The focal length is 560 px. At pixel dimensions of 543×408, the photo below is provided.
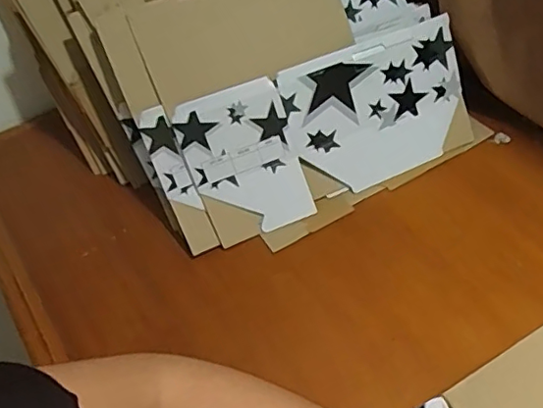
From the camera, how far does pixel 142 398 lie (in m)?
0.358

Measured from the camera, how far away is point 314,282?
0.731m

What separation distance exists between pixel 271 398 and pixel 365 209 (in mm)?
438

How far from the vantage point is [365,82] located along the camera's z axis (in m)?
0.771

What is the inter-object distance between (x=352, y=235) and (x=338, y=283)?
7.6cm

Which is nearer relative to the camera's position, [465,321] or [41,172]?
[465,321]

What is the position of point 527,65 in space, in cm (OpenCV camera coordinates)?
(36.9, -20.0, 75.8)

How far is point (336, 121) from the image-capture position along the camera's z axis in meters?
0.777

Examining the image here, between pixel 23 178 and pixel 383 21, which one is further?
pixel 23 178

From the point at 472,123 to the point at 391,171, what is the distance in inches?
6.24

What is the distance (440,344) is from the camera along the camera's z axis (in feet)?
2.191

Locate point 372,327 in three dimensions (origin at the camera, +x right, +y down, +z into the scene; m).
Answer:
(0.128, 0.154, 0.694)

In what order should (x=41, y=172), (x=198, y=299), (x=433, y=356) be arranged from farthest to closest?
(x=41, y=172)
(x=198, y=299)
(x=433, y=356)

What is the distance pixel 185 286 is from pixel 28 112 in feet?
1.526

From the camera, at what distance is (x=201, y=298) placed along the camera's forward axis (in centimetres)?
74.3

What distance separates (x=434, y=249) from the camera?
2.377 ft

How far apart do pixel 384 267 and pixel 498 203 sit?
0.195 meters

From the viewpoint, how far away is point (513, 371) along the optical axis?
49.5 centimetres

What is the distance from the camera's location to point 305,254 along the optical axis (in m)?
0.757

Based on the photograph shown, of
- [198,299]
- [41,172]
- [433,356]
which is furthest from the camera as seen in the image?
[41,172]

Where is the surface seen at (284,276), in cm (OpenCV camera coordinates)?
(2.0, 9.4, 74.0)

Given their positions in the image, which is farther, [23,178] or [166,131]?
[23,178]

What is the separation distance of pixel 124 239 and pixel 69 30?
285 mm
